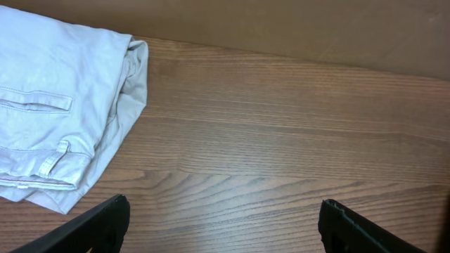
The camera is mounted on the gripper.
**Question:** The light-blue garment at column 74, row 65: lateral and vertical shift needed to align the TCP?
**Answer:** Shift it 21 centimetres left and 1 centimetre up.

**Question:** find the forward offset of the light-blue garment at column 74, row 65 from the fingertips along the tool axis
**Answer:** Looks like 24 centimetres.

